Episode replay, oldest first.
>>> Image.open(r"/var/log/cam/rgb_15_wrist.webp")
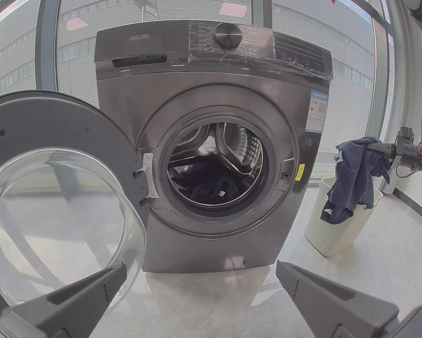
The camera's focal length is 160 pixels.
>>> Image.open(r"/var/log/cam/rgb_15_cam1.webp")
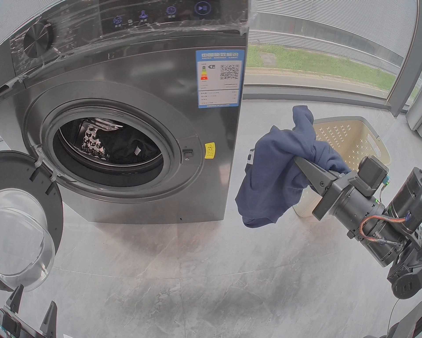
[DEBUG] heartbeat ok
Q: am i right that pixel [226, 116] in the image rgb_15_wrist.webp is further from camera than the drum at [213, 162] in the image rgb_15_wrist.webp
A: No
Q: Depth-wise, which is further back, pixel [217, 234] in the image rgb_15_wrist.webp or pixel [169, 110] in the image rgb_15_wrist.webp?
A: Looks like pixel [217, 234] in the image rgb_15_wrist.webp.
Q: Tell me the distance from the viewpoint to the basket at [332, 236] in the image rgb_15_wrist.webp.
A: 0.629 metres.
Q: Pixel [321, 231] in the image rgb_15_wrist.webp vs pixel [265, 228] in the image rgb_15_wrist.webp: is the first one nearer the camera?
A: No
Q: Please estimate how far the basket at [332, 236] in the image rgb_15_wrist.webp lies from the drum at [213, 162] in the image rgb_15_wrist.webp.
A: I'd say 0.686 metres.
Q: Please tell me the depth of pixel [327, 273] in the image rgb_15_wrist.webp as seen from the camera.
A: 0.582 metres.
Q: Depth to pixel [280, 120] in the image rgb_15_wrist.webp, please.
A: It's about 0.386 metres away.
